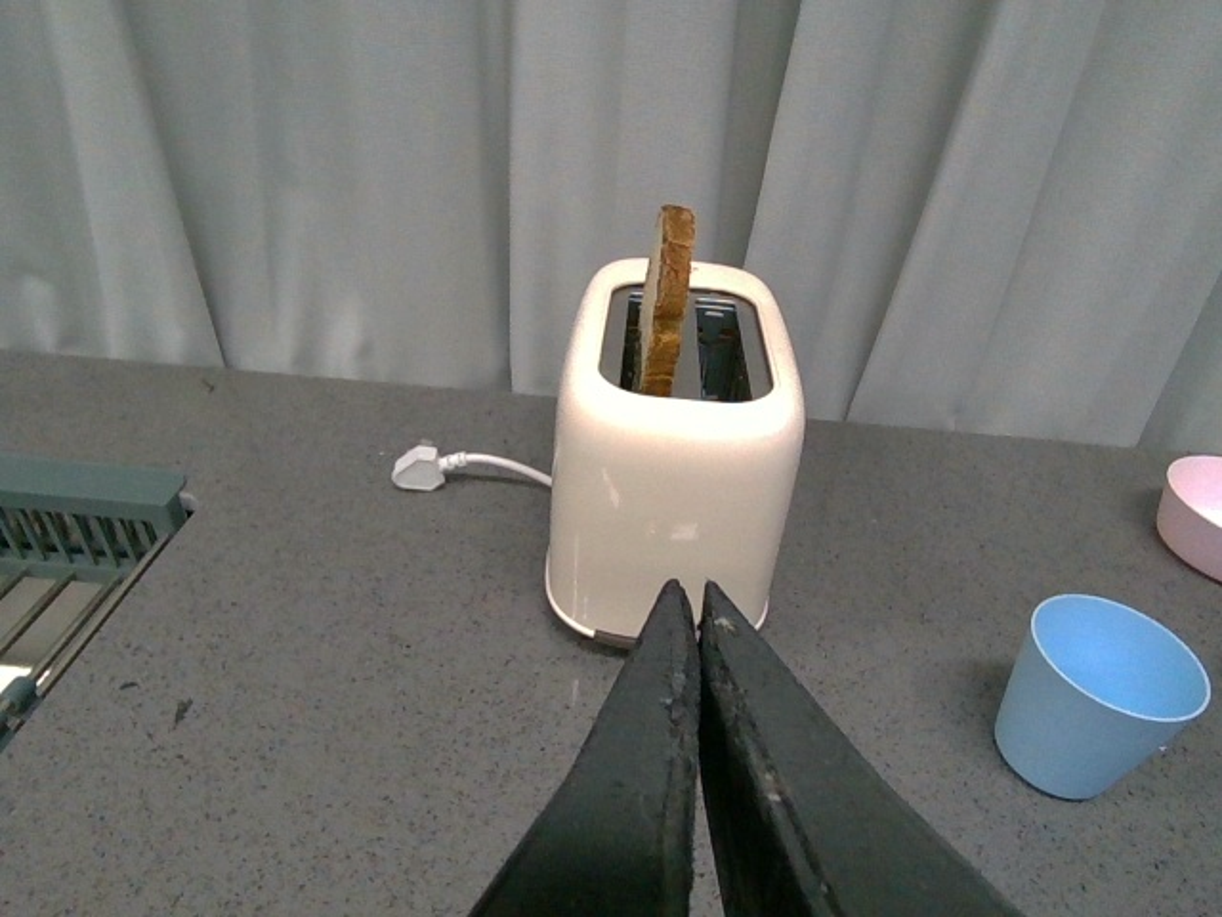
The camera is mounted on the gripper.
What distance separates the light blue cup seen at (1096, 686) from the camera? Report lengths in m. 0.392 m
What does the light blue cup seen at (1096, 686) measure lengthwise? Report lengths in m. 0.102 m
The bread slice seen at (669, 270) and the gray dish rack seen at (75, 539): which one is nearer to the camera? The bread slice
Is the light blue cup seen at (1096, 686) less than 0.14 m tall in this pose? Yes
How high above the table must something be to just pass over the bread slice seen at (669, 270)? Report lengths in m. 0.235 m
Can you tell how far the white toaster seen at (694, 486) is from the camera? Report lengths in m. 0.372 m
